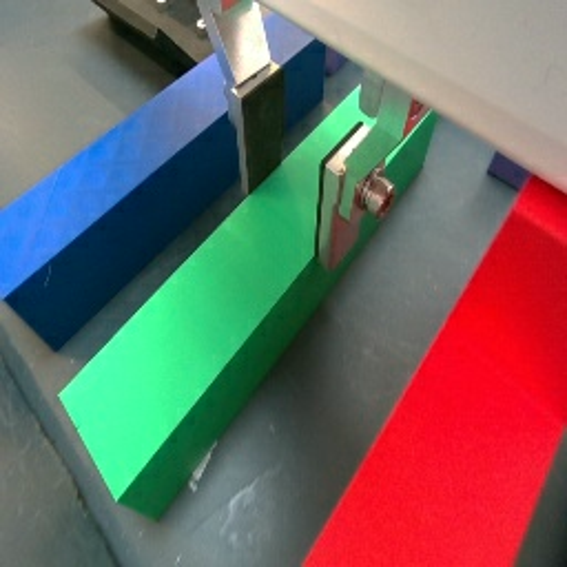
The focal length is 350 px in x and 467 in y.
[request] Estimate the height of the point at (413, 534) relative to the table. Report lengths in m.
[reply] 0.066 m.
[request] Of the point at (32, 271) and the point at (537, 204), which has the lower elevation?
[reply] The point at (32, 271).
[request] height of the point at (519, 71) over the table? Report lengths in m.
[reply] 0.115 m.
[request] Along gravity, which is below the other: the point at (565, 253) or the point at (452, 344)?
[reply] The point at (452, 344).
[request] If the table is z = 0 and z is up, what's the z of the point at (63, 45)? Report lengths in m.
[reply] 0.000 m.
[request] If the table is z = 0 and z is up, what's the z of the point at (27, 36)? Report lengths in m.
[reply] 0.000 m.
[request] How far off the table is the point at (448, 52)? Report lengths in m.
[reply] 0.113 m.
